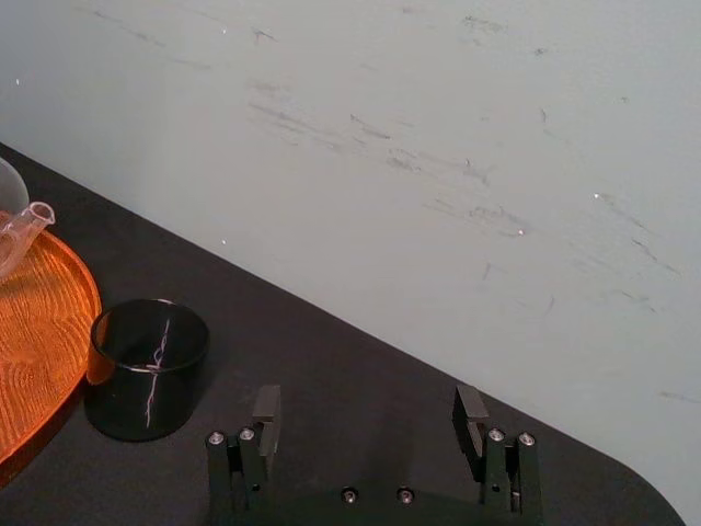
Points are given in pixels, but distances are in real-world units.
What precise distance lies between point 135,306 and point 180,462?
0.100 meters

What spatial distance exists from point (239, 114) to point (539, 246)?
30.2 cm

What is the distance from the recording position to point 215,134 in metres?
0.427

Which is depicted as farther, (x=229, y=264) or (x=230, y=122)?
(x=229, y=264)

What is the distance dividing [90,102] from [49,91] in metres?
0.056

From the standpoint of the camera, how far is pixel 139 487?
23.3 centimetres

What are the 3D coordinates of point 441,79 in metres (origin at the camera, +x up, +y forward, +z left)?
(0.156, 0.351, -0.073)

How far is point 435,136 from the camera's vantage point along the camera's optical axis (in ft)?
1.204

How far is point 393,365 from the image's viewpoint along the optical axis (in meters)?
0.412

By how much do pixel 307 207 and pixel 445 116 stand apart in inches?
6.02

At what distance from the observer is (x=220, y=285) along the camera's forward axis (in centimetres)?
42.4

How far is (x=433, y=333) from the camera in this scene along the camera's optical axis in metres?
0.430

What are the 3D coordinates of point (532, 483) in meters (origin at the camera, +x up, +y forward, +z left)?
(-0.071, 0.141, -0.059)

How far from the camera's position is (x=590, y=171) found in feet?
1.122

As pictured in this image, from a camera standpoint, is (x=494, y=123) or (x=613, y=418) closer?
(x=494, y=123)

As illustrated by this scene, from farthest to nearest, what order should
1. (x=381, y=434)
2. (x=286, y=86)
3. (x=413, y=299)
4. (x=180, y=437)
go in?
1. (x=413, y=299)
2. (x=286, y=86)
3. (x=381, y=434)
4. (x=180, y=437)

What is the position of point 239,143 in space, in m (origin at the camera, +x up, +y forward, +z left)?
(0.124, 0.422, 0.112)

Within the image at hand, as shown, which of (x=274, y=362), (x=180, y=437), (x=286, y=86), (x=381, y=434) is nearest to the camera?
(x=180, y=437)

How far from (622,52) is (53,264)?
0.472m

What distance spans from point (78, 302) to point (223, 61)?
0.811 feet

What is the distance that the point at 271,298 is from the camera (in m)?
0.435

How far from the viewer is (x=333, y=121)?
387 millimetres

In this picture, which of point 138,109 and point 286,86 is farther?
point 138,109
